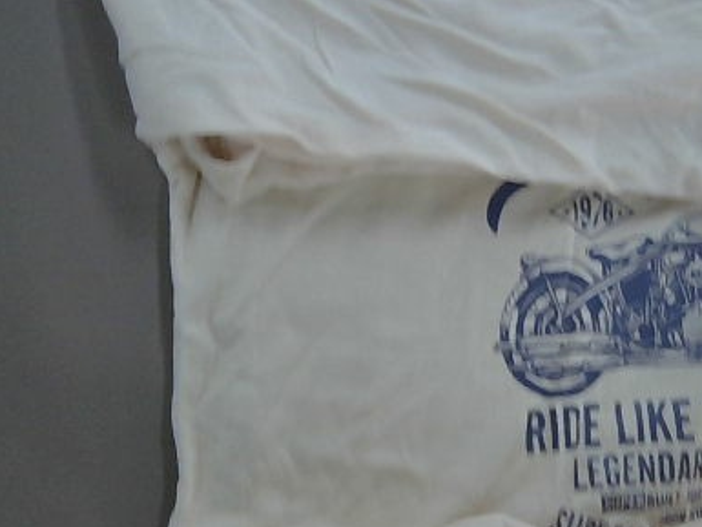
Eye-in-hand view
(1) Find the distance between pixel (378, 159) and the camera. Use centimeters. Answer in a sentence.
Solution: Relative to the camera, pixel (378, 159) sits at a depth of 33.0 centimeters.
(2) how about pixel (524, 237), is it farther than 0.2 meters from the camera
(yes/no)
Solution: yes
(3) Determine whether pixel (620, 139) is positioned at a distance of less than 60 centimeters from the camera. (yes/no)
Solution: yes
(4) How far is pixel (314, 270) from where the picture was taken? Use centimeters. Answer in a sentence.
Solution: The estimated depth of pixel (314, 270) from the camera is 31.9 centimeters.
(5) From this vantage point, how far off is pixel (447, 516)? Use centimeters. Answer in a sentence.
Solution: Seen from the camera, pixel (447, 516) lies at a depth of 31.6 centimeters.
